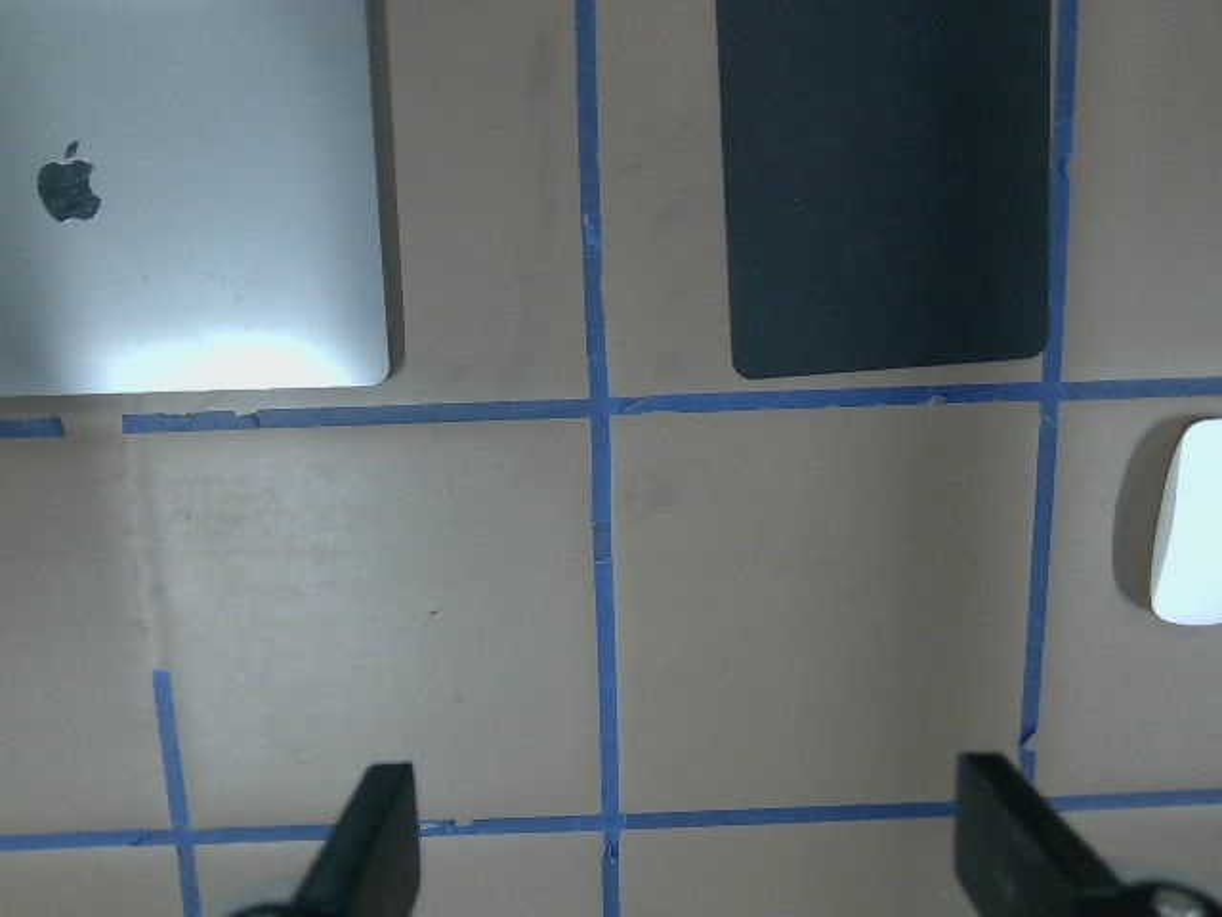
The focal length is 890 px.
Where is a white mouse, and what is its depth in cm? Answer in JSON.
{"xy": [1186, 577], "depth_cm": 48.0}
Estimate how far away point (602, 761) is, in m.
0.51
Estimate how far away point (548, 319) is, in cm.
45.9
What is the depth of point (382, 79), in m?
0.43
